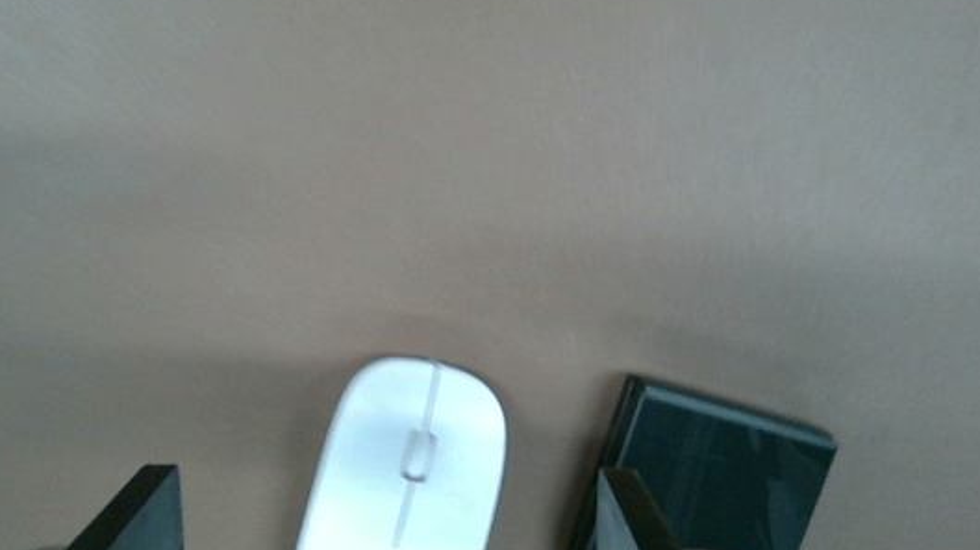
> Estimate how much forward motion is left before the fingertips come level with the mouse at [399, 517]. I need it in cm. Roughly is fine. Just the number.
6
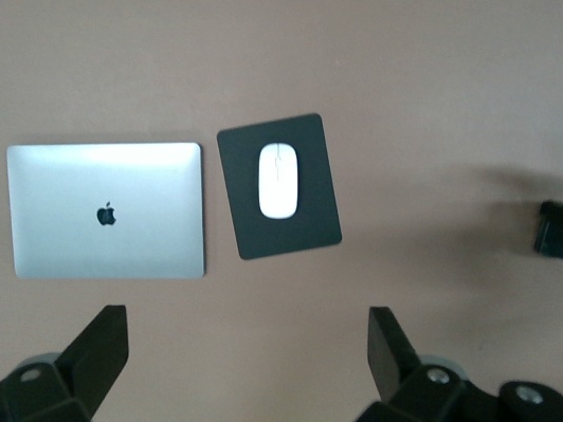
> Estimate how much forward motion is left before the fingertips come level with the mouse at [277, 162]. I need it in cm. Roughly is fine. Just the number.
45
